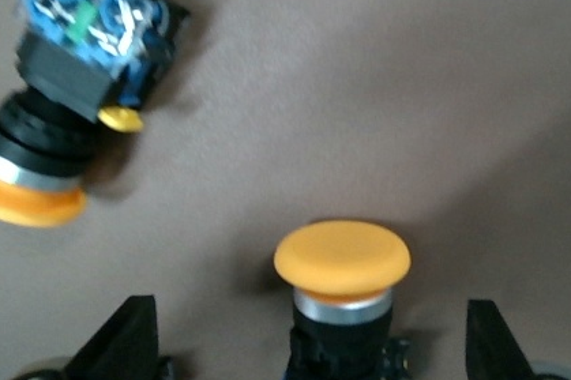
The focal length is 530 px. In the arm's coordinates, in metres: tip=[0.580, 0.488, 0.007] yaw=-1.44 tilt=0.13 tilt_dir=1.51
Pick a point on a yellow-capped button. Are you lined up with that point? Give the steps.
Yellow-capped button: pixel (341, 313)
Going straight down, the gripper lands at: (316, 309)
Error right in the picture ≈ 0.011 m
Error up in the picture ≈ 0.009 m
Picture right, in the arm's axes = (cos(yaw), sin(yaw)) = (cos(-1.44), sin(-1.44)) = (0.130, -0.991)
Picture up, in the arm's axes = (-sin(yaw), cos(yaw)) = (0.991, 0.130)
Move = error right × picture right + error up × picture up = 0.011 × (0.130, -0.991) + 0.009 × (0.991, 0.130) = (0.010, -0.010) m
Target = tip + move = (0.580, 0.488) + (0.010, -0.010) = (0.590, 0.478) m
Distance to move = √(0.010² + (-0.010)²) = 0.014 m
Lined up (within 0.02 m)? 0.014 < 0.02, so yes
